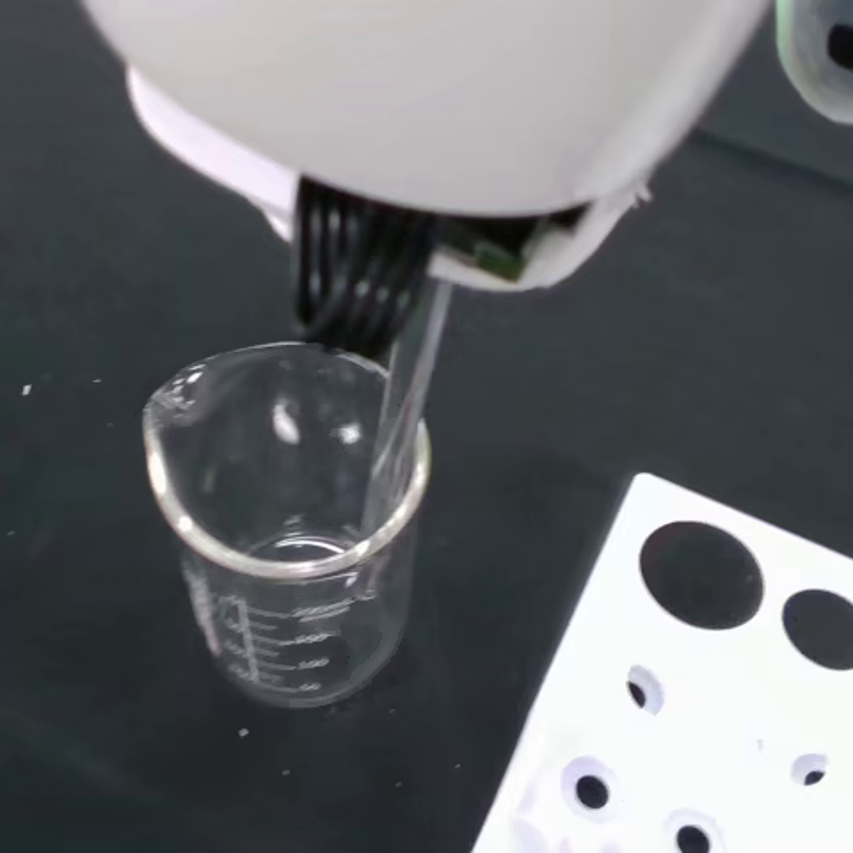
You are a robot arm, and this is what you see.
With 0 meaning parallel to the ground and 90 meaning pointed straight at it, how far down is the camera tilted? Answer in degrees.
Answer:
55 deg.
